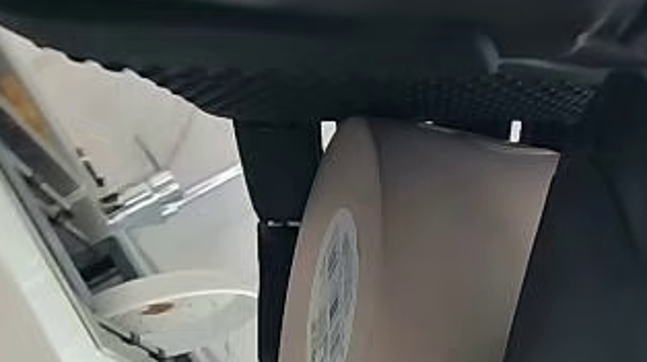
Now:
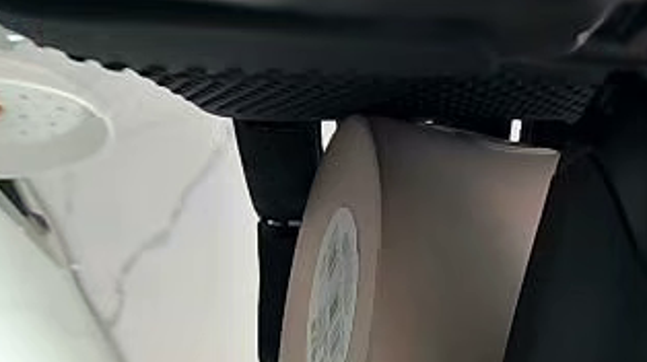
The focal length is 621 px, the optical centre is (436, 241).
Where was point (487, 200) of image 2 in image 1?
moved
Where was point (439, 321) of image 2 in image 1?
moved
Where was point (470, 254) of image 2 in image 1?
moved
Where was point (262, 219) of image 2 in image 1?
on the gripper
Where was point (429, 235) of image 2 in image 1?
moved
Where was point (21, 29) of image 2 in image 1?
on the gripper
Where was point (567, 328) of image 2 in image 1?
on the gripper
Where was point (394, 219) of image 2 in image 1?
moved
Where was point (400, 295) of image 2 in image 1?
moved
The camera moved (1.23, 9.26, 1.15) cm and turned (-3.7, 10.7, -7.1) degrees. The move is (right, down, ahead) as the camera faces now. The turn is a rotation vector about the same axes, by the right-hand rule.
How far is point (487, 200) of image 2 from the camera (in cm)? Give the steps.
Same point in image 1: it moved, so can't triangulate
Depth by eye ≈ 8.9 cm
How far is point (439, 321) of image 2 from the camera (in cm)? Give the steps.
Same point in image 1: it moved, so can't triangulate
Depth by eye ≈ 8.4 cm
